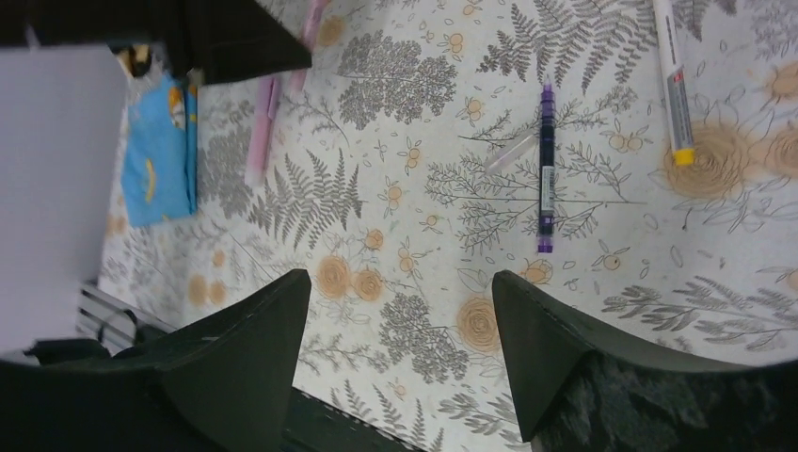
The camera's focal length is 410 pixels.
In an unmirrored copy of the camera image, which side of the lilac cap @ (544, 240) would the white pen @ (672, 66) appear on: right or left?
right
I want to add a text label beside the yellow cap @ (685, 154) on its side facing the gripper. Should it go to the right or left of the yellow cap @ (685, 154)?
left
On a slide of this picture viewed from its printed side, which way from the dark blue pen @ (547, 98) is the white pen @ (672, 66), right or left?
right
If a conveyor moved the yellow cap @ (685, 154) sideways until it reached the gripper, would it carry the yellow cap @ (685, 154) right or left in the camera image?
left
